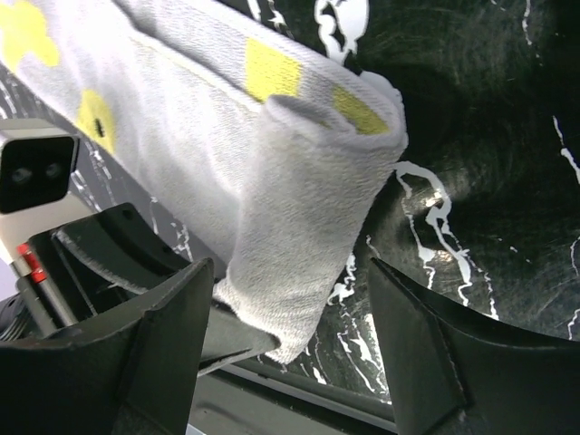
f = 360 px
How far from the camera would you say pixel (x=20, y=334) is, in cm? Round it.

Maybe 19 centimeters.

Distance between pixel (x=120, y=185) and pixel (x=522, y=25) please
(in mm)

Close to 298 millimeters.

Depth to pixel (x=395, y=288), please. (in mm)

109 millimeters.

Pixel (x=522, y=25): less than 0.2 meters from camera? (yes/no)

yes

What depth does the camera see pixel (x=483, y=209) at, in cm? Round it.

That's 13 centimeters.

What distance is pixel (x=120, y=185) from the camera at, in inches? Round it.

Roughly 12 inches from the viewpoint.

